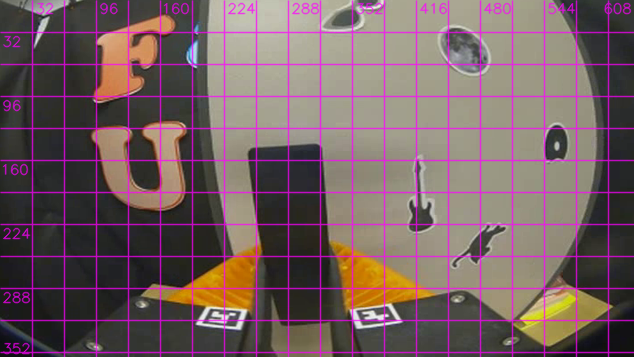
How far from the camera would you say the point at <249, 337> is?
About 7.1 cm from the camera.
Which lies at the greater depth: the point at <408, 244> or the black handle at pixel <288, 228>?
The point at <408, 244> is further away.
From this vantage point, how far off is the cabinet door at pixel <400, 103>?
The depth is 18.8 cm.
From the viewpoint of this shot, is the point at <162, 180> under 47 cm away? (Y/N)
N
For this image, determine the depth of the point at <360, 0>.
It's roughly 17.4 cm from the lens.
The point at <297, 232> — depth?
It's roughly 13.3 cm from the lens.
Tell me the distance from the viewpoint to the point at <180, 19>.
Its depth is about 68.5 cm.
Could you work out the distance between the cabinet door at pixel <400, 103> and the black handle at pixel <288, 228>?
Roughly 12.6 cm.
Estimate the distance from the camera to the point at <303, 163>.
12.7 cm from the camera.
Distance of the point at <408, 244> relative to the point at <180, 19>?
I get 92.8 cm.
